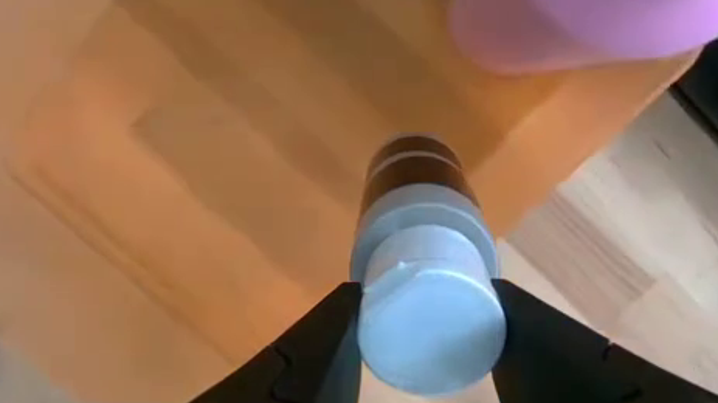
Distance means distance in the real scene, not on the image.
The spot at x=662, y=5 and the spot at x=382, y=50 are 5.9 inches apart.
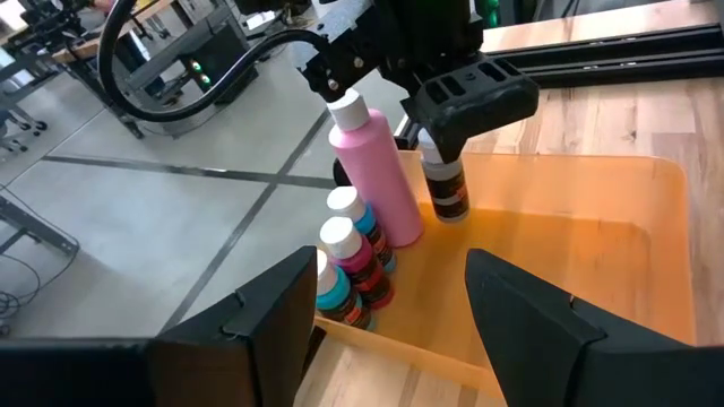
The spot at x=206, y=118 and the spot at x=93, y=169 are 40.0 inches apart.
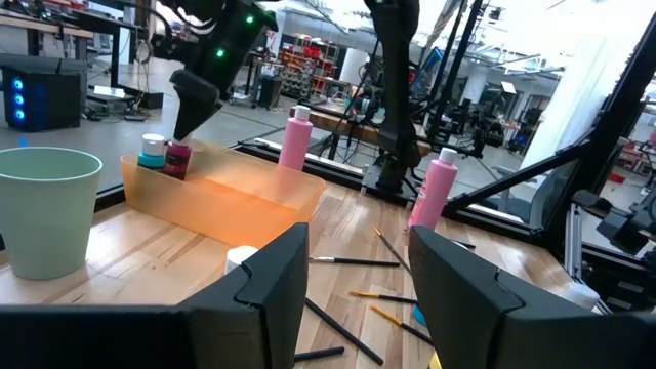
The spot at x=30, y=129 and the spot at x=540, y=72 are 194.6 inches apart.
